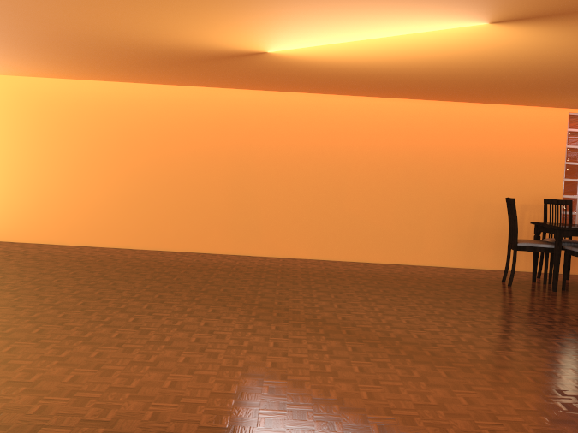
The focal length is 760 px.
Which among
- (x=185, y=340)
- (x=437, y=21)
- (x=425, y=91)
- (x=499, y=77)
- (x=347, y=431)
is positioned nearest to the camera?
(x=347, y=431)

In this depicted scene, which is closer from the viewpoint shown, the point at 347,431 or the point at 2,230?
the point at 347,431

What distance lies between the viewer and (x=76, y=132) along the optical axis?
26.3ft

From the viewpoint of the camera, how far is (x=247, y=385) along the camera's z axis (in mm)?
3286

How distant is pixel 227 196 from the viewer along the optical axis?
8.06 meters

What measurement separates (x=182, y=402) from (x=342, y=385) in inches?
29.6

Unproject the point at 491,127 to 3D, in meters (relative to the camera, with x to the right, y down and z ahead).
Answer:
(2.15, -0.95, 8.00)

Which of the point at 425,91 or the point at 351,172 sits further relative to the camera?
the point at 351,172

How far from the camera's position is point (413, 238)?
318 inches

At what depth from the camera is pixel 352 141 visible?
8.02 metres

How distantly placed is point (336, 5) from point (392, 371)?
5.76 ft

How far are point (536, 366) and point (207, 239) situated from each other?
4714mm

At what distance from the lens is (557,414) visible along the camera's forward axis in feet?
10.2

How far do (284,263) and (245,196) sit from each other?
94 cm

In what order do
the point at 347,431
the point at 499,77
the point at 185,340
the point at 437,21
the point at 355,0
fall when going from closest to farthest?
the point at 347,431
the point at 355,0
the point at 437,21
the point at 185,340
the point at 499,77

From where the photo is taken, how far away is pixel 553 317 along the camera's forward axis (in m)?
5.38

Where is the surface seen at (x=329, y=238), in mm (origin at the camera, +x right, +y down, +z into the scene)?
(428, 232, 8079)

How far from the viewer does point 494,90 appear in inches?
253

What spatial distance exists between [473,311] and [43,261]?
3758mm

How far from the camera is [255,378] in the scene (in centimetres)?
340

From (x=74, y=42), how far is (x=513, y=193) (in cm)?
491

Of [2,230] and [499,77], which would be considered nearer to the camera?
[499,77]

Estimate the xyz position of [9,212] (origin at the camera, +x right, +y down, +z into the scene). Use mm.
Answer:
(-2961, -42, 8076)
